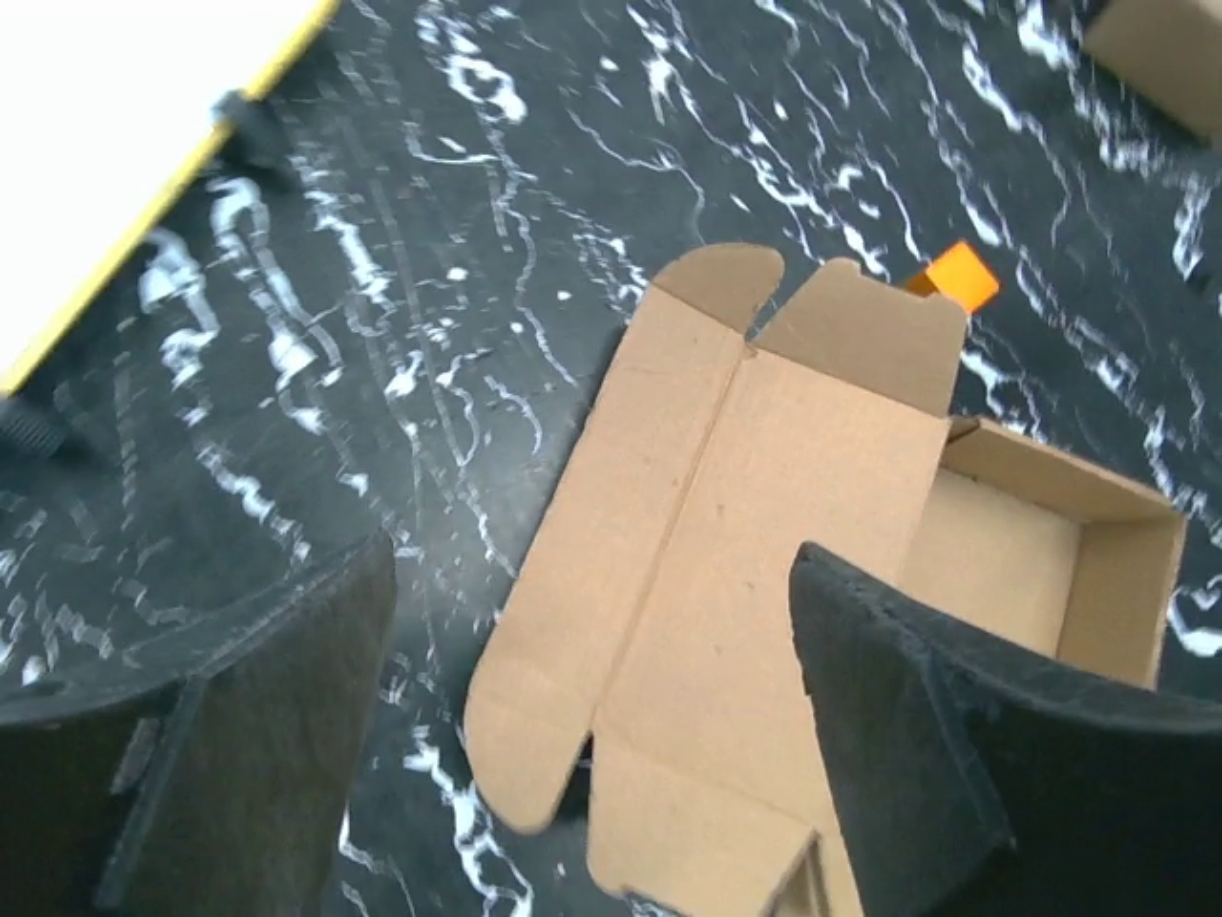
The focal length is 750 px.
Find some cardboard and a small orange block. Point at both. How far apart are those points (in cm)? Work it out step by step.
Cardboard: at (1159, 46), depth ≈ 39.9 cm
Small orange block: at (957, 276), depth ≈ 34.6 cm
Difference across the image ≈ 19.3 cm
Depth difference = 39.9 - 34.6 = 5.3 cm
Distance = sqrt(difference across the image^2 + depth difference^2) = sqrt(19.3^2 + 5.3^2) = 20.0 cm
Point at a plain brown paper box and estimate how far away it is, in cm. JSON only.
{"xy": [728, 449], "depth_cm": 30.6}
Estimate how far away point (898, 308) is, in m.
0.29
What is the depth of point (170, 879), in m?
0.07
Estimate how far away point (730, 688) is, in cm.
28.6
